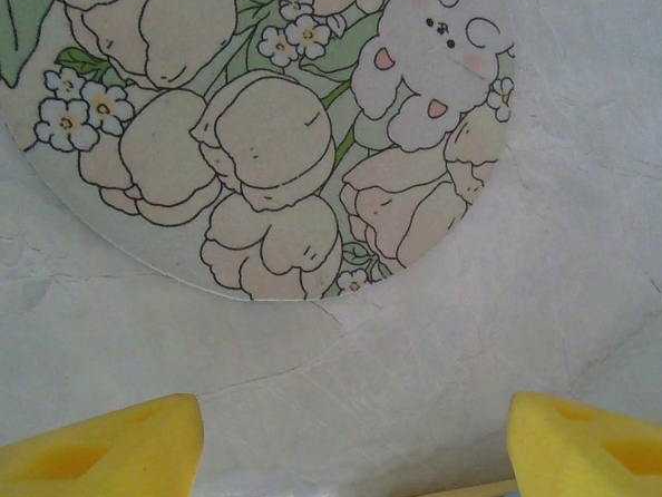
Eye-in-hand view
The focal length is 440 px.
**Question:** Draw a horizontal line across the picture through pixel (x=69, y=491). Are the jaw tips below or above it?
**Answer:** Above.

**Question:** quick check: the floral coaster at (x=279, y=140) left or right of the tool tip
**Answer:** left

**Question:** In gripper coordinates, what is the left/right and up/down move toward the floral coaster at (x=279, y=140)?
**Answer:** 2.5 centimeters left and 4.0 centimeters up.

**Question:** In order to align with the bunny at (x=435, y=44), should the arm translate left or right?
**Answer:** right

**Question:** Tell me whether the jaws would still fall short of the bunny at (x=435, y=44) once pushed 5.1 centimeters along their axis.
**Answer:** Yes.

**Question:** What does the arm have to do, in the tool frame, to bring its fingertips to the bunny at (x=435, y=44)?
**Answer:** 3.2 centimeters right, 7.1 centimeters up and 11.6 centimeters forward.

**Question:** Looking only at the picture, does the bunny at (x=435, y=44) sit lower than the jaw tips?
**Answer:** No.

